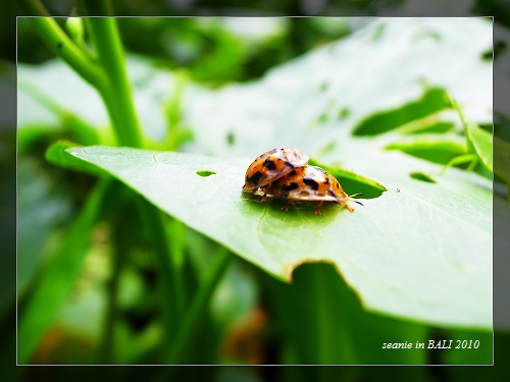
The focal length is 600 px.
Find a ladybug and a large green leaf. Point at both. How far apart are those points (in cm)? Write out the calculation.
Ladybug: pixel (311, 187), depth ≈ 8.1 cm
Large green leaf: pixel (364, 242), depth ≈ 7.2 cm
Gap across the image ≈ 0.9 cm
Depth gap = 8.1 - 7.2 = 0.9 cm
Distance = √(gap across the image² + depth gap²) = √(0.9² + 0.9²) = 1.3 cm
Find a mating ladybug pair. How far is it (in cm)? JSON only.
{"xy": [293, 179], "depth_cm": 8.4}
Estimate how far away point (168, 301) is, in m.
0.11
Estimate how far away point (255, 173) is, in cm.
8.3
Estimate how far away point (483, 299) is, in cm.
6.6
